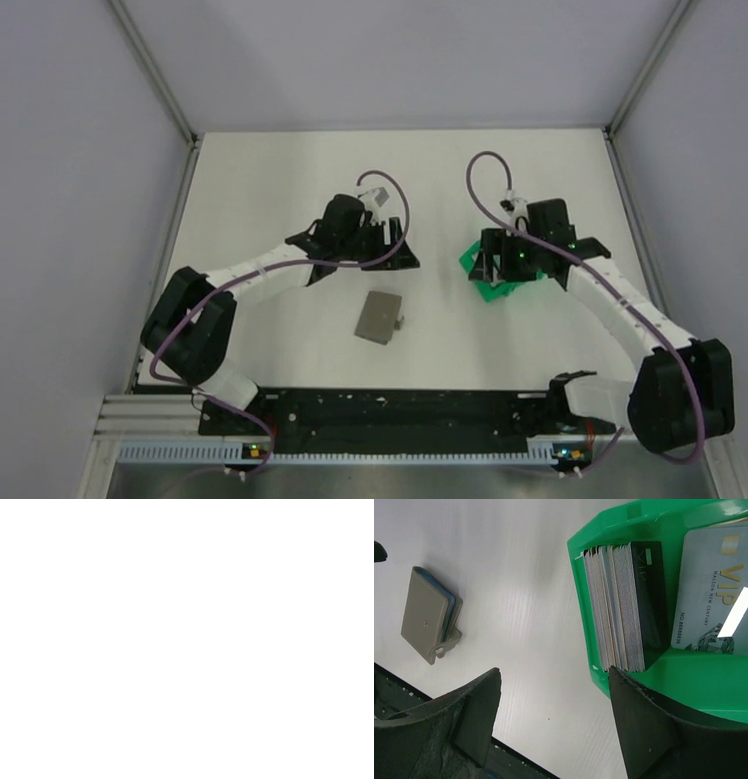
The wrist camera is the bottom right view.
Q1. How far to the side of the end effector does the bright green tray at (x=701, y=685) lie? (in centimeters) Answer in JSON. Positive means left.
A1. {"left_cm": -9.5}

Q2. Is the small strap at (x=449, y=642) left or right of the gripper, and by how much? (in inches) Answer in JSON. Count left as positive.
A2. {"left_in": 5.4}

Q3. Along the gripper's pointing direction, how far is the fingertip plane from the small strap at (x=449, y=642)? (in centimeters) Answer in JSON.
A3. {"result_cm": 10.3}

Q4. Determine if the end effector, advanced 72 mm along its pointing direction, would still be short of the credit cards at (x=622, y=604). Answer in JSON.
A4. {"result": false}

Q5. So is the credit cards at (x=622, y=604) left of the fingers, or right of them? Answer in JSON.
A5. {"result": "right"}

